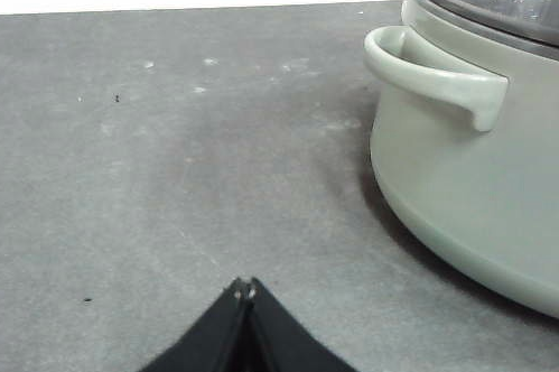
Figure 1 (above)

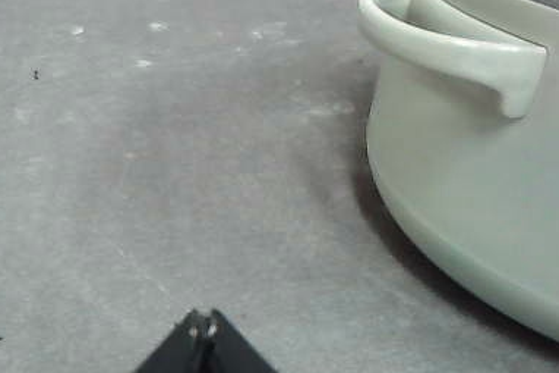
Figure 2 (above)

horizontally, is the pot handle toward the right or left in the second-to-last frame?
right
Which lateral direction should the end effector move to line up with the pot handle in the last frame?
right
